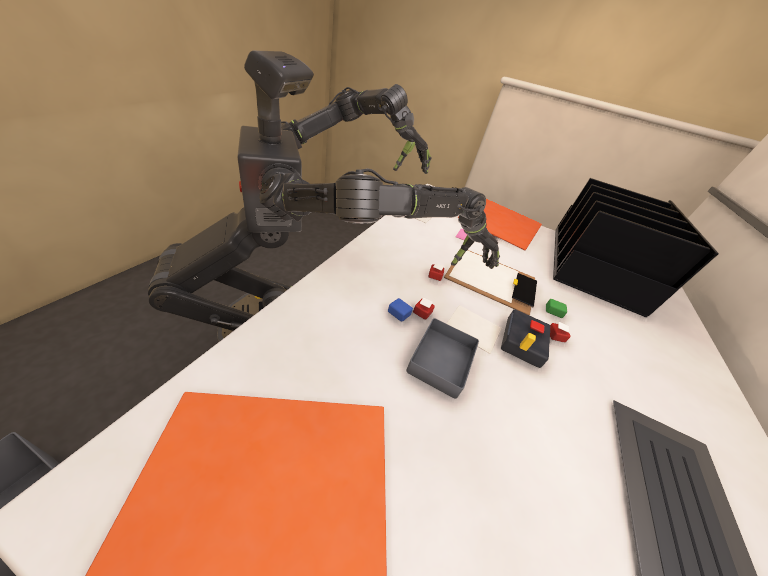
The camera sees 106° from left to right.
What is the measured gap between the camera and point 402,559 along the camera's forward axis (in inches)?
18.64

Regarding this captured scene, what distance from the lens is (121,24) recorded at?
1.328 m

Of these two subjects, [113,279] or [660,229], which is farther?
[113,279]

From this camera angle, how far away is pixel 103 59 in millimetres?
1325

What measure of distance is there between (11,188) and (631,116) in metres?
3.197

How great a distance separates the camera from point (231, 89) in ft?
6.241

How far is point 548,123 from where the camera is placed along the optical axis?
1971mm

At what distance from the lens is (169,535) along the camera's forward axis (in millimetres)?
440

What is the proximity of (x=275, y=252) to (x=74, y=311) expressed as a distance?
111.8 centimetres

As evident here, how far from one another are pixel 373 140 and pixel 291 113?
0.758 m

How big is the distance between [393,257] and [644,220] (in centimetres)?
95.0

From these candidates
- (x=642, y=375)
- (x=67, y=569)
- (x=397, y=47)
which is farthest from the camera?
(x=397, y=47)

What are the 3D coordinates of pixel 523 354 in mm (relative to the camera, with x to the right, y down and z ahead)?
(396, 189, 827)

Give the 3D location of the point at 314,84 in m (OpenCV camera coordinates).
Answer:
(-0.602, -1.763, 2.525)

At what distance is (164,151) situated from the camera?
170.8cm

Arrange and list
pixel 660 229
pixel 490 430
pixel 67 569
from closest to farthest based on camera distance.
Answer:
pixel 67 569 → pixel 490 430 → pixel 660 229

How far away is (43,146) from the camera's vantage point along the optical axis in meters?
1.276

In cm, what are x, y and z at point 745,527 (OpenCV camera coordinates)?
(75.6, 50.1, 61.0)

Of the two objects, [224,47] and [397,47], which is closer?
[224,47]

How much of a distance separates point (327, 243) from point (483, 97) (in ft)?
5.408

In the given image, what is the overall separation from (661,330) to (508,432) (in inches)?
34.22

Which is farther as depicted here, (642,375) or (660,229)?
(660,229)

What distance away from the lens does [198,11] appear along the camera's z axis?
156.5cm
